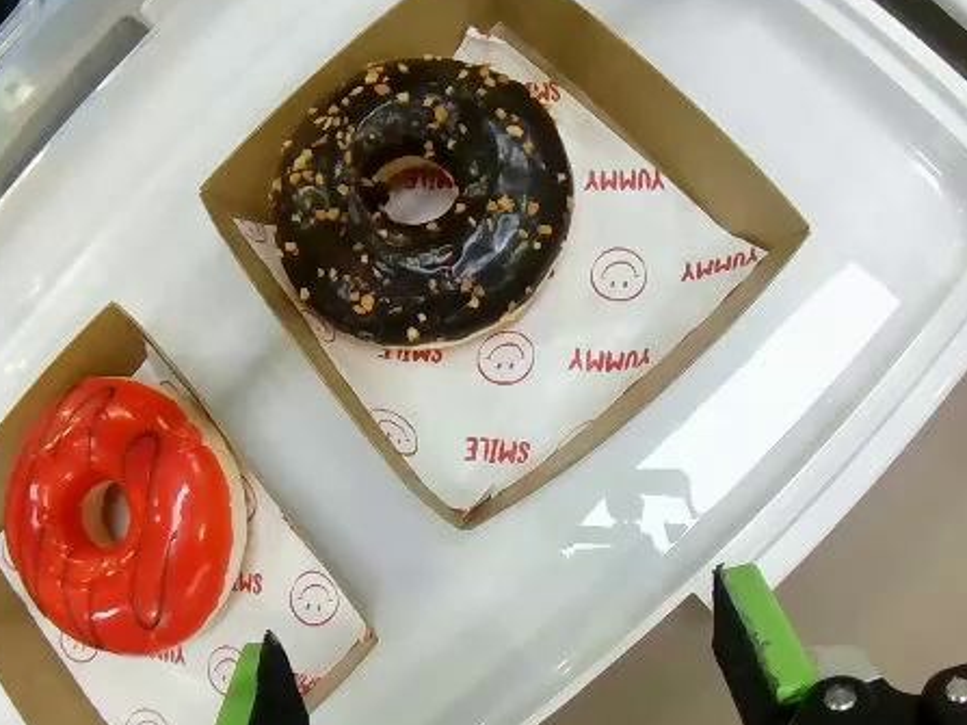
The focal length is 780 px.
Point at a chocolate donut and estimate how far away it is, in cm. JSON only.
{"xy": [435, 280], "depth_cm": 22.5}
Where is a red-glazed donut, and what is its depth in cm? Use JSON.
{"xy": [139, 594], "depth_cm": 22.9}
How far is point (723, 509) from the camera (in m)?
0.215
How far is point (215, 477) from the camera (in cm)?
23.4
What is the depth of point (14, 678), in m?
0.243
